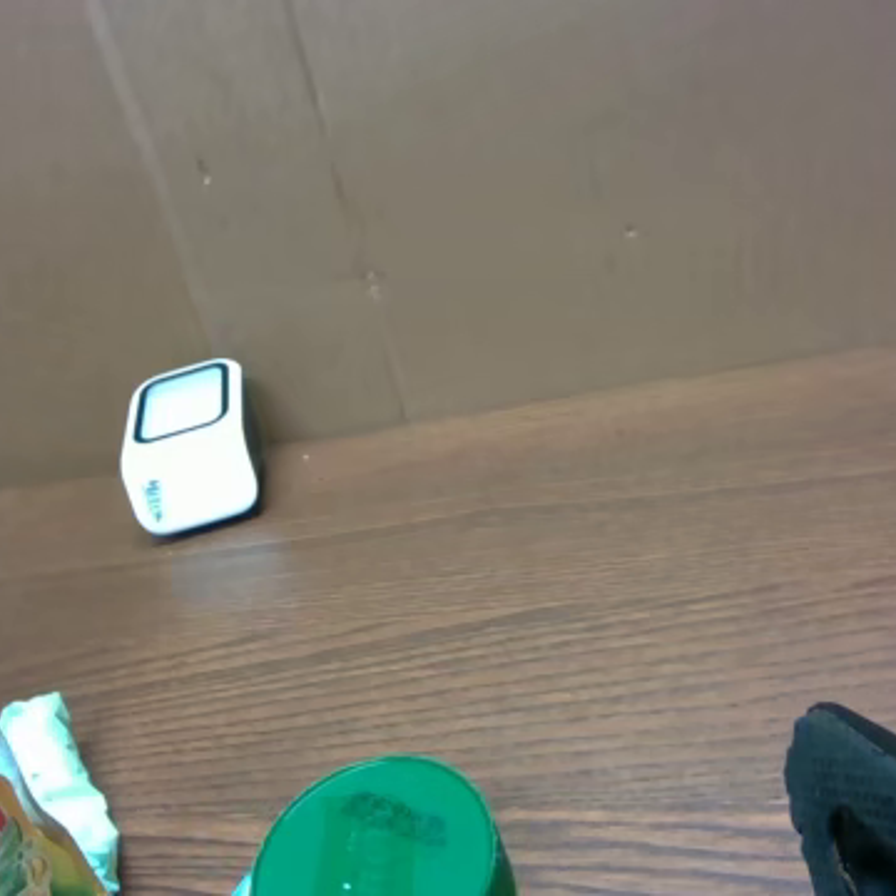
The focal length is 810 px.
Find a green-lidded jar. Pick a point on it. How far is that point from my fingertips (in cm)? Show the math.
Where the fingertips would meet: at (402, 741), depth ≈ 9.5 cm
Green-lidded jar: at (387, 832), depth ≈ 20.9 cm
Forward = object depth − fingertip depth = 20.9 − 9.5 = 11.4 cm
Right of the fingertips ≈ -0.4 cm
Down from the fingertips ≈ 6.6 cm
Total distance = √(forward² + right² + down²) = √(11.4² + (-0.4)² + 6.6²) = 13.2 cm
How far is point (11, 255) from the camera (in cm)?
66.7
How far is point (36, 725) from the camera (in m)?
0.380
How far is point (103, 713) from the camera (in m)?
0.421
